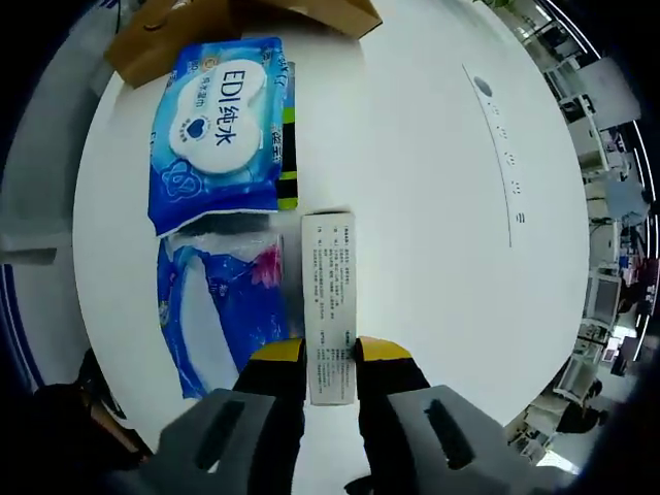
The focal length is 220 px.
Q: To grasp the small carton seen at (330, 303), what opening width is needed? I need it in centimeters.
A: 2.7 centimeters
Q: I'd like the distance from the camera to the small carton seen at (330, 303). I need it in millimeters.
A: It's 108 millimeters away.
